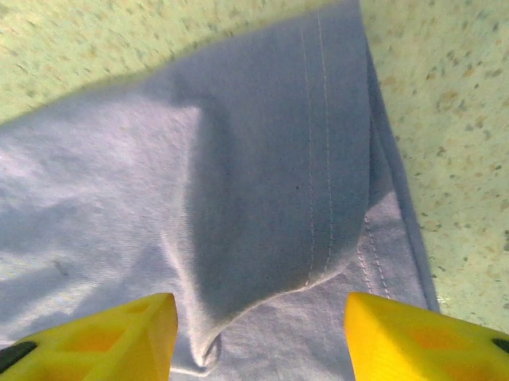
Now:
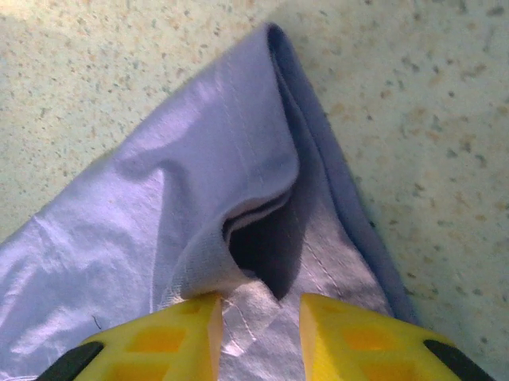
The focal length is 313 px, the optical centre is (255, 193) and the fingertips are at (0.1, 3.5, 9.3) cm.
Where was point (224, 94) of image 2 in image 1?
[307, 45]
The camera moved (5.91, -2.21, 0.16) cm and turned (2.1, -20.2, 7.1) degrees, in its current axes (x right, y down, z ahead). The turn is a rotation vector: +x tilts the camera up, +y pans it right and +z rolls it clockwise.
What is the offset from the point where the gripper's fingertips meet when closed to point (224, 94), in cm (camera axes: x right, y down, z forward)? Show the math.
Match in image 1: (307, 45)
Lens distortion: small
Without the rotation = (307, 45) rotated by (-2.1, 20.2, -7.1) degrees = (409, 29)
Shift in x = 409 − 224 = 185 px
Pixels from centre = 409 − 255 = 154 px
Depth = (focal length × move right − pixels from centre × move ahead) ÷ shift = (313 × 5.91 − 154 × 0.16) ÷ 185 = (1849.83 − 24.64) ÷ 185 = 1825.19 ÷ 185 = 9.9 cm
Right of the camera = (x − centre x) × depth ÷ focal length = (224 − 255) × 9.9 ÷ 313 = -1.0 cm
Down from the camera = (y − centre y) × depth ÷ focal length = (94 − 193) × 9.9 ÷ 313 = -3.1 cm
Offset = (right, down, depth) − fingertips = (-1.0, -3.1, 9.9) − (0.1, 3.5, 9.3) = (-1.1, -6.6, 0.6) cm
Between the fingers? no
